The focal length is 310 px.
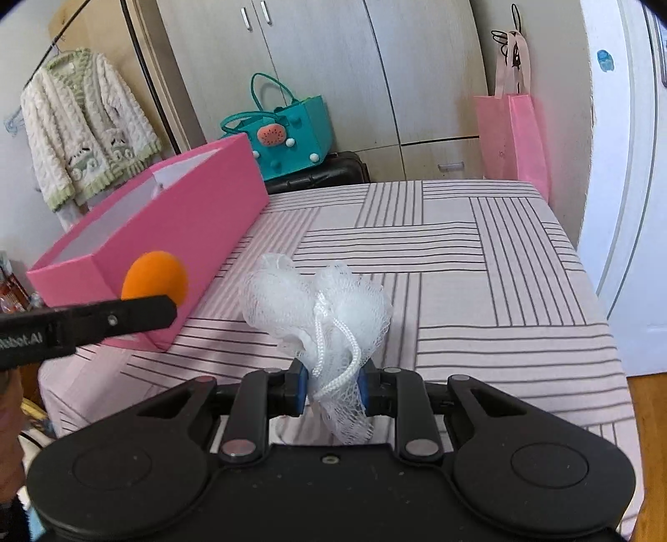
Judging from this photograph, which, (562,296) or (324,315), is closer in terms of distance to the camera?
(324,315)

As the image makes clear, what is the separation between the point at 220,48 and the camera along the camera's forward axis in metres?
0.803

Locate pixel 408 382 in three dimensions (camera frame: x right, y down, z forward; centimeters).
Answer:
(2.5, 2.9, 9.3)

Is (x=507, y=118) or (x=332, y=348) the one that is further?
(x=507, y=118)

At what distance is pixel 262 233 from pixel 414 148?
855 millimetres

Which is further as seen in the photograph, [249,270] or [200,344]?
[249,270]

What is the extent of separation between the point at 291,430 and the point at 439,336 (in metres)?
0.111

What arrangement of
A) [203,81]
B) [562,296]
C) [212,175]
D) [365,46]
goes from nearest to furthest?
[562,296] → [212,175] → [365,46] → [203,81]

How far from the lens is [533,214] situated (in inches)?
10.79

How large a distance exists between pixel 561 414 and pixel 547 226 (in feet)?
0.667

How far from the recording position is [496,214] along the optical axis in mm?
287

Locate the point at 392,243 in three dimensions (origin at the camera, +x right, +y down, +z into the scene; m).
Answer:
(0.059, -0.043, 0.290)

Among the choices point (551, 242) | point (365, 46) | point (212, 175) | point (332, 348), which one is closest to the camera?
point (332, 348)

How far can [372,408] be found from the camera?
0.317 feet

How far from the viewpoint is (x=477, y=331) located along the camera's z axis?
189 mm

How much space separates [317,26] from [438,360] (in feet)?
3.489

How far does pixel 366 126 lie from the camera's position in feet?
3.178

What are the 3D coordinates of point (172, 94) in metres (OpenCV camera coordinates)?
(-0.681, -0.839, 1.029)

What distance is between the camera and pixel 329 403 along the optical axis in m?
0.120

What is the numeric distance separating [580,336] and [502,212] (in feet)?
0.571

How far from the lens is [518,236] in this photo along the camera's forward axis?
25.4 cm

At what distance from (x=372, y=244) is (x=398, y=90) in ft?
2.830

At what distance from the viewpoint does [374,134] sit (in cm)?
98.8
